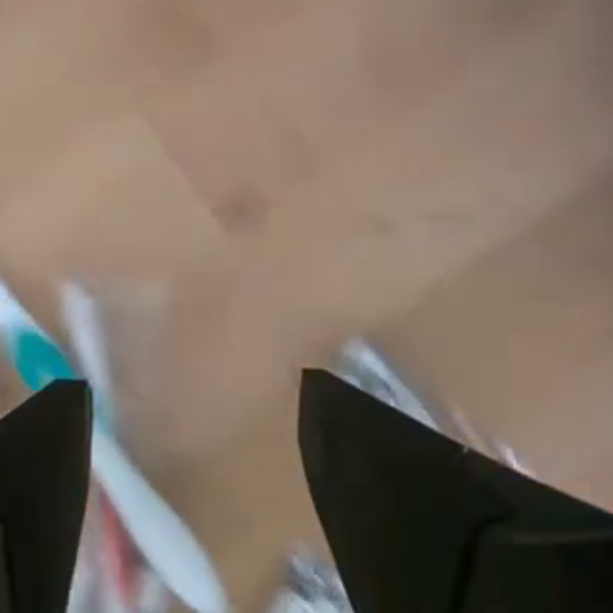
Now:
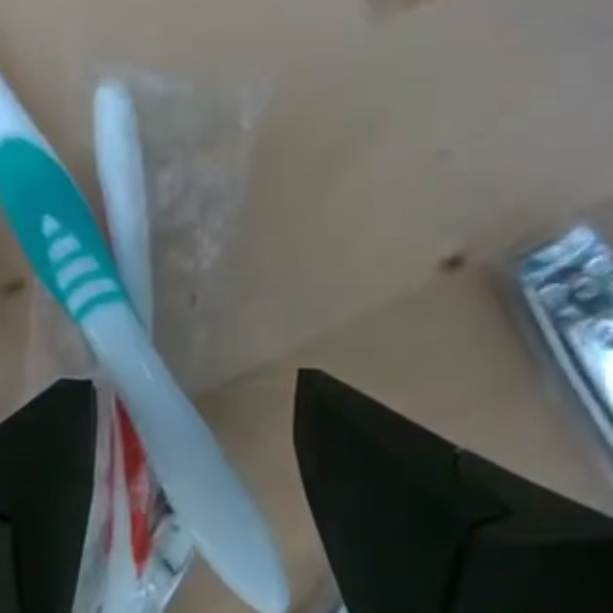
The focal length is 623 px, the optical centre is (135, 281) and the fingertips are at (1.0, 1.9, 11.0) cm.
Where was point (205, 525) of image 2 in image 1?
[165, 563]
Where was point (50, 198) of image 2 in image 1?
[42, 355]
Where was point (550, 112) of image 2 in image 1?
[335, 275]
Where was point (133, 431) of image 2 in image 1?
[114, 510]
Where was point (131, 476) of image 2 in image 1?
[116, 540]
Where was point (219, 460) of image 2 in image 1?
[168, 514]
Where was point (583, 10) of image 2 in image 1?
[341, 222]
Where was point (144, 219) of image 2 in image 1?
[106, 362]
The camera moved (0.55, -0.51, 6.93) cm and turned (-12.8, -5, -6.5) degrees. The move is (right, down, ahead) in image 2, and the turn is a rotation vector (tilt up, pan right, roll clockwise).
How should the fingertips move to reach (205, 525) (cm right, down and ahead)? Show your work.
Match in image 1: (165, 563)
Lens distortion: small
Without the rotation = (165, 563) rotated by (12.8, 5, 6.5) degrees = (193, 414)
Disparity in y = 414 − 525 = -111 px
Pixels from centre = 414 − 281 = 133 px
Depth = (focal length × move down − pixels from centre × move ahead) ÷ disparity = (623 × (-0.51) − 133 × 6.93) ÷ (-111) = (-317.73 − 921.69) ÷ (-111) = -1239.42 ÷ (-111) = 11.2 cm
Right of the camera = (x − centre x) × depth ÷ focal length = (205 − 135) × 11.2 ÷ 623 = 1.3 cm
Down from the camera = (y − centre y) × depth ÷ focal length = (525 − 281) × 11.2 ÷ 623 = 4.4 cm
From the fingertips = (right, down, depth) − fingertips = (1.3, 4.4, 11.2) − (1.0, 1.9, 11.0) = (0.3, 2.5, 0.2) cm
If I closed now, would that point be between the fingertips? no
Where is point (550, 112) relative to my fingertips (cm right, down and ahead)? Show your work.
Match in image 1: (335, 275)
Lens distortion: small
Without the rotation = (335, 275) rotated by (12.8, 5, 6.5) degrees = (410, 158)
Disparity in x = 410 − 550 = -140 px
Pixels from centre = 410 − 135 = 275 px
Depth = (focal length × move right − pixels from centre × move ahead) ÷ disparity = (623 × 0.55 − 275 × 6.93) ÷ (-140) = (342.65 − 1905.75) ÷ (-140) = -1563.1 ÷ (-140) = 11.2 cm
Right of the camera ≈ 7.6 cm
Down from the camera ≈ -3.1 cm
From the fingertips = (right, down, depth) − fingertips = (7.6, -3.1, 11.2) − (1.0, 1.9, 11.0) = (6.6, -5.0, 0.2) cm
If I closed now, would that point be between the fingertips? no
